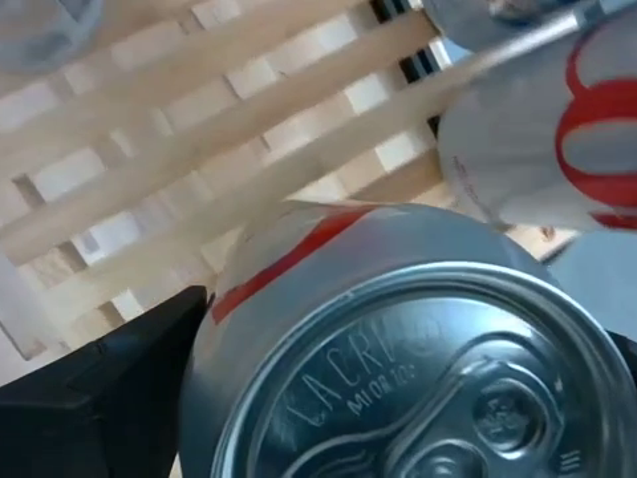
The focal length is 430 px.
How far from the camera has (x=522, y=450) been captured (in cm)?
6.8

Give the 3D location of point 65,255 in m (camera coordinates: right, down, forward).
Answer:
(-0.093, 0.006, 0.157)

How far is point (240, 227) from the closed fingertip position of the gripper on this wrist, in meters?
0.076

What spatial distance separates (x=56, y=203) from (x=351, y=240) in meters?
0.130

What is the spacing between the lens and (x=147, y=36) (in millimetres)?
157

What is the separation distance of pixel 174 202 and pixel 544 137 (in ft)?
0.416

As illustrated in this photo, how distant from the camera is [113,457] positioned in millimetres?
65

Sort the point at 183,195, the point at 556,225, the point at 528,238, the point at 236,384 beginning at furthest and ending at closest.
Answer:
the point at 528,238
the point at 183,195
the point at 556,225
the point at 236,384

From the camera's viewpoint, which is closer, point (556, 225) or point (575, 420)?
point (575, 420)

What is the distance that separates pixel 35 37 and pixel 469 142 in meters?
0.144

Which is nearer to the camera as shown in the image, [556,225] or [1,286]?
[556,225]

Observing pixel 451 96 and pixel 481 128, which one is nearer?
pixel 481 128

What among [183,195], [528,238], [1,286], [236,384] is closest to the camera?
[236,384]

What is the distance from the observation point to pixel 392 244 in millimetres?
68

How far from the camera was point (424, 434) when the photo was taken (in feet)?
0.214

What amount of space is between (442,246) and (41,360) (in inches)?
13.46

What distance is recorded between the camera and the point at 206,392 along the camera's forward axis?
0.068 m

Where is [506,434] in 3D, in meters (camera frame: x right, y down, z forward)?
(0.029, 0.031, 0.067)

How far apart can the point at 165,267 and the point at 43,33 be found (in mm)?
85

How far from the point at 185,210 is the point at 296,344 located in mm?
117

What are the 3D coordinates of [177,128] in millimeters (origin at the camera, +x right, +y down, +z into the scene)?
(-53, -42, 162)

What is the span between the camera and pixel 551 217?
136 millimetres

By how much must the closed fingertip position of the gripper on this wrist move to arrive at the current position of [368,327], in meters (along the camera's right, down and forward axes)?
(-0.003, -0.005, -0.046)

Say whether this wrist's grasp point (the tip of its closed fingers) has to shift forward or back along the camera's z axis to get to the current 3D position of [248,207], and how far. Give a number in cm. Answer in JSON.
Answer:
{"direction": "forward", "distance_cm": 6.0}

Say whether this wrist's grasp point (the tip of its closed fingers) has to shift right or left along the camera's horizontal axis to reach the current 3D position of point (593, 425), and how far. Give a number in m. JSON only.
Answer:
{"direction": "right", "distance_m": 0.035}

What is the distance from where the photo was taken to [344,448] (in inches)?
2.55

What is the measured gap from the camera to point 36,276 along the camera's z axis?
155 millimetres
